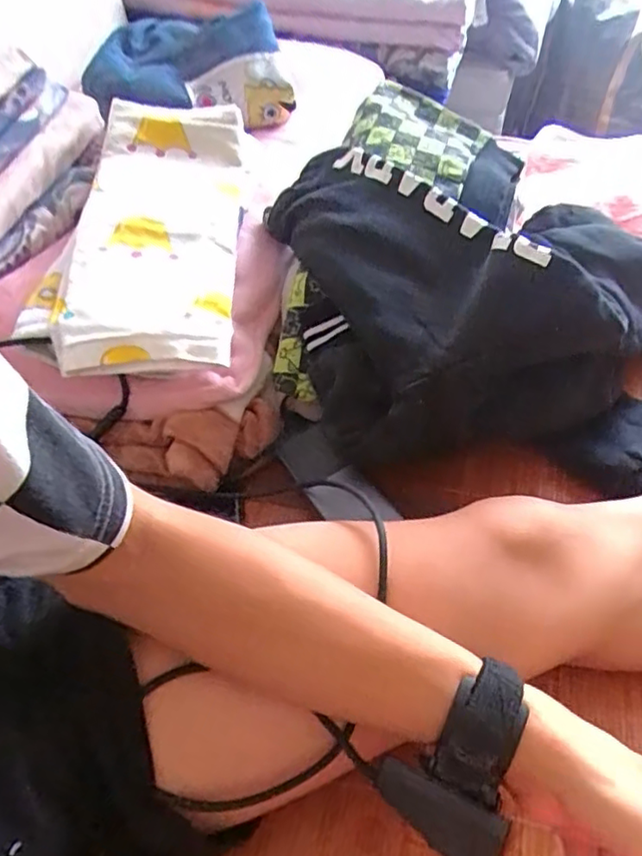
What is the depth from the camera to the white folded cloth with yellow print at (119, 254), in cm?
53.3
